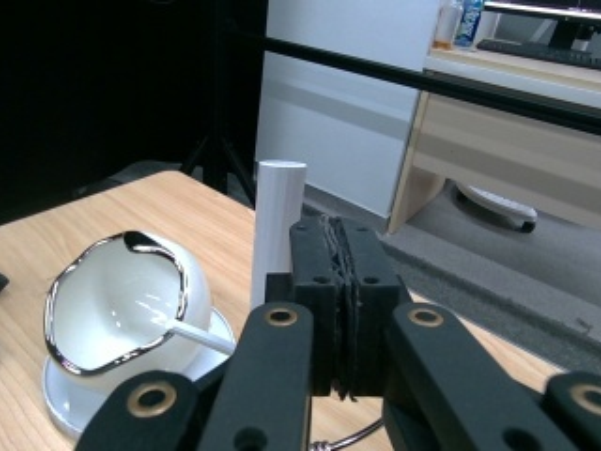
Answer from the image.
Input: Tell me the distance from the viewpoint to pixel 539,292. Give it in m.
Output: Around 1.475 metres.
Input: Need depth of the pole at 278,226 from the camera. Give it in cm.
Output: It's roughly 17.8 centimetres from the lens.
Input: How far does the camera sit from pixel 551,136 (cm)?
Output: 123.8 centimetres or so.
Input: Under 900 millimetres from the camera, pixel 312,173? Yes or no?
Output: no
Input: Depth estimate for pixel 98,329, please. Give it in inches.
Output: Depth: 14.5 inches.
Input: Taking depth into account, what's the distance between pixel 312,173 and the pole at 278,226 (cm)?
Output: My estimate is 167.5 centimetres.
